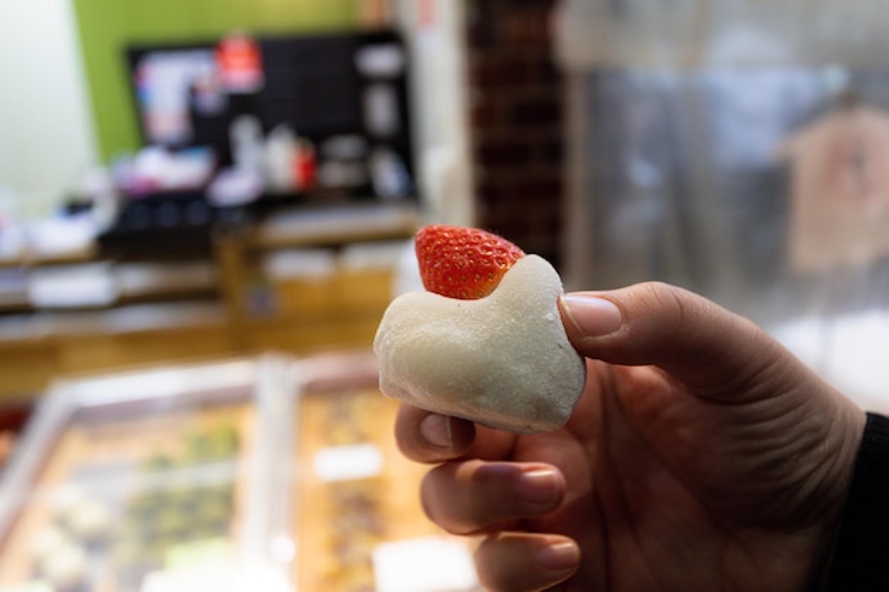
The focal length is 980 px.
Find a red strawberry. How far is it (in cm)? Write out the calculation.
Pixel: (463, 260)
Endpoints: (416, 256), (523, 256)
Apparent size = 523 - 416 = 107 px
Real size ≈ 2.6 cm
Distance from the camera = focal length · real size / apparent size = 980 · 2.6 / 107 = 23.8 cm
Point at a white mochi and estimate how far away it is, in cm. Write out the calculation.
Pixel: (484, 352)
Endpoints: (374, 347), (581, 358)
Apparent size = √((581 - 374)² + (358 - 347)²) = 207 px
Real size ≈ 4.8 cm
Distance from the camera = focal length · real size / apparent size = 980 · 4.8 / 207 = 22.7 cm
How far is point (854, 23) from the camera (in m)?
0.348
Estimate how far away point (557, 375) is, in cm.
22.4
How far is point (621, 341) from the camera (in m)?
0.233
